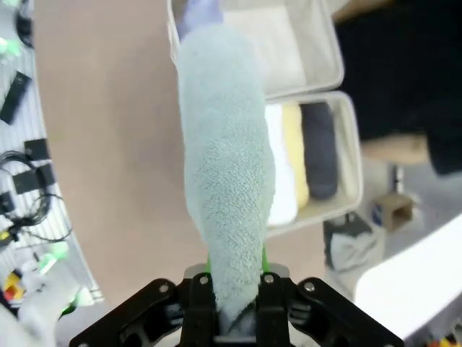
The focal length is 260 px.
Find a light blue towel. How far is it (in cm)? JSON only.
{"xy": [228, 157], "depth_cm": 12.4}
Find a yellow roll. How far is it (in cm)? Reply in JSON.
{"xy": [296, 122], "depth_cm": 48.8}
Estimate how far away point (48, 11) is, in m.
0.40
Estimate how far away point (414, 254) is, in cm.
77.4
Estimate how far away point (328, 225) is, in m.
1.35
